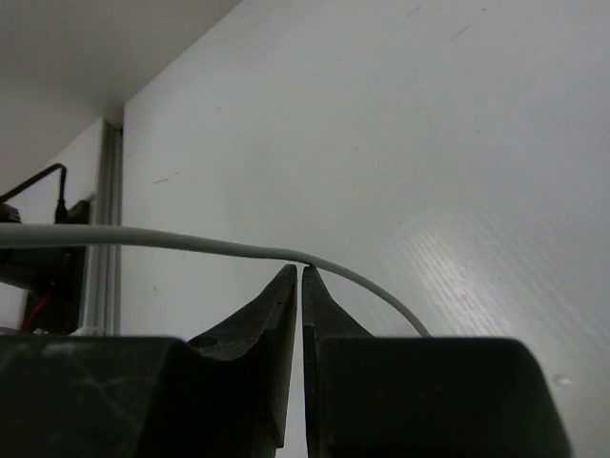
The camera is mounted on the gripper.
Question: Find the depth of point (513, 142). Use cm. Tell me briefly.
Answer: 22.8 cm, roughly.

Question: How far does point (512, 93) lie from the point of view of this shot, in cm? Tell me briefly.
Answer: Looks like 24.5 cm.

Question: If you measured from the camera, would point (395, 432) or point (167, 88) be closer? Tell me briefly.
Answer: Looks like point (395, 432).

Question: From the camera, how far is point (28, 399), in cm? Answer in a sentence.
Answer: I'd estimate 3.0 cm.

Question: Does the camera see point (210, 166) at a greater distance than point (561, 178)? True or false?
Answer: true

